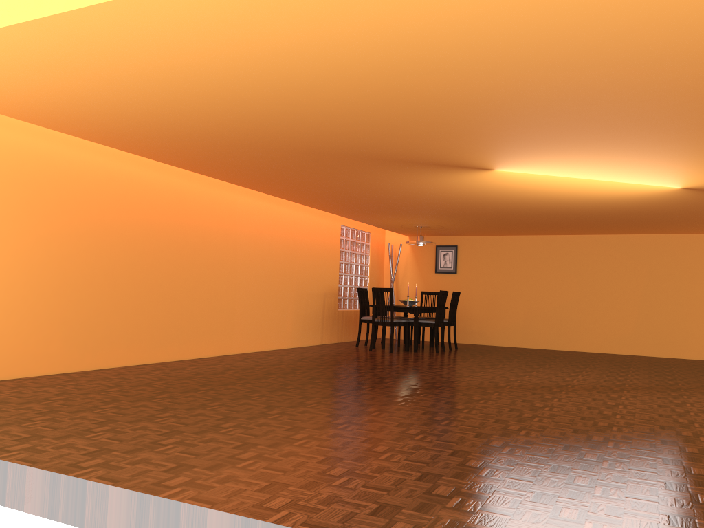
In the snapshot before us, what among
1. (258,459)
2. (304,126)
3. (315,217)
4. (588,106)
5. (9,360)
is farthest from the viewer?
(315,217)

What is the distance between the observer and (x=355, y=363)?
618 centimetres

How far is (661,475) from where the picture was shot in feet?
8.05

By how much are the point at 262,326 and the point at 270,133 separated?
354 cm

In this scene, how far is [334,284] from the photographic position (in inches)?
343

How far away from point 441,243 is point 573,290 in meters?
2.17

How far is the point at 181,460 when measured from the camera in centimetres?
240

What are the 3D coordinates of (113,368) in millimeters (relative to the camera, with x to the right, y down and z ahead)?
(-1994, 872, 5102)

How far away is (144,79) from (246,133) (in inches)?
40.4

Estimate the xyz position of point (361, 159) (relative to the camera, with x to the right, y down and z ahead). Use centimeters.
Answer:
(8, -79, 462)

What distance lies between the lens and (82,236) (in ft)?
15.8

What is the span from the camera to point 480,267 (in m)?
9.64

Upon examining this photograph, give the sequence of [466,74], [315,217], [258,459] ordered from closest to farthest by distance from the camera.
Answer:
[258,459]
[466,74]
[315,217]

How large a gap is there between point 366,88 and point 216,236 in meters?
3.64

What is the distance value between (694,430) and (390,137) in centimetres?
248

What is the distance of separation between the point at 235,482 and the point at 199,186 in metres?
4.36

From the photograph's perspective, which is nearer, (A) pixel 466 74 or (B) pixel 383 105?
(A) pixel 466 74

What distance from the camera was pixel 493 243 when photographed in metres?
9.57

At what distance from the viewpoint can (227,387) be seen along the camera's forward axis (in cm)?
430

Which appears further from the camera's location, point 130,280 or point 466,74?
point 130,280

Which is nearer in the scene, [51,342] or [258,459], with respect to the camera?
[258,459]

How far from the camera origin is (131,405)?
11.4ft

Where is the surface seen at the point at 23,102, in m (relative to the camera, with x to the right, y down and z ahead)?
(-1.89, -0.93, 3.51)
